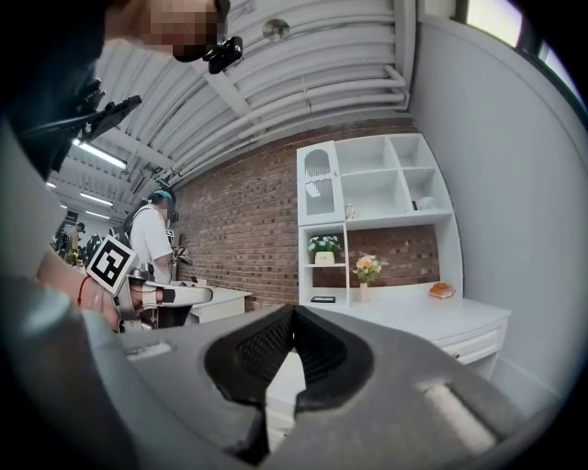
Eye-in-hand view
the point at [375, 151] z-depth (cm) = 94.2
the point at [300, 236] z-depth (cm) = 88.4
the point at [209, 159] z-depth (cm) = 175.2
